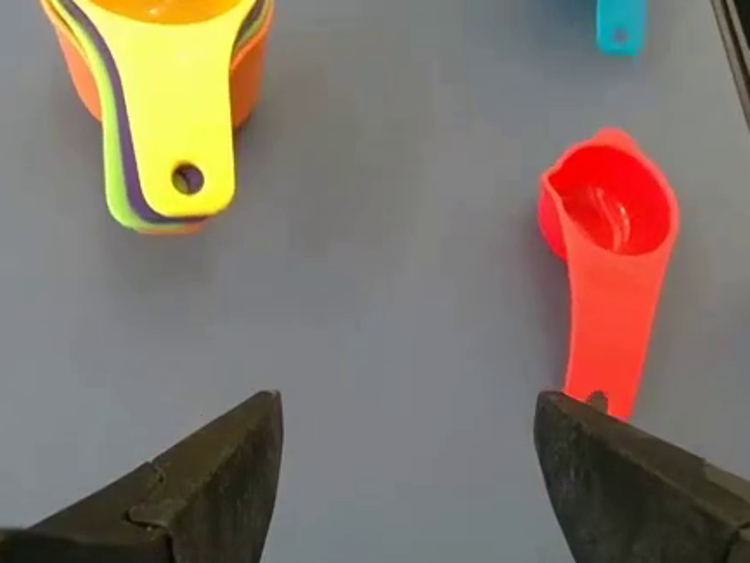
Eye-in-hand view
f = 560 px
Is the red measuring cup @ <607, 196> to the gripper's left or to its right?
right
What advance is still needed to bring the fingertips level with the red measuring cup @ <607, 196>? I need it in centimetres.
18.2
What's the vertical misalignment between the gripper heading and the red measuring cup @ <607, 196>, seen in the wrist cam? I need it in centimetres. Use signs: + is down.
-1.8
